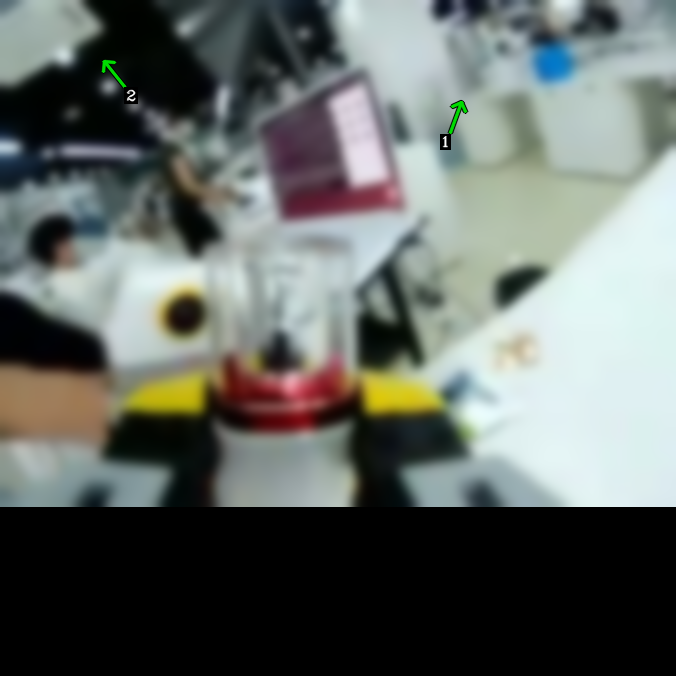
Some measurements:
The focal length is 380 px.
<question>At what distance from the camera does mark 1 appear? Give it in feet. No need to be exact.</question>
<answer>Around 11 feet</answer>
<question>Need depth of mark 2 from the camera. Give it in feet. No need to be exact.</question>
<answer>Around 10 feet</answer>
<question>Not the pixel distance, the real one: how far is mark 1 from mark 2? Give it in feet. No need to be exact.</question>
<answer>Around 12 feet</answer>
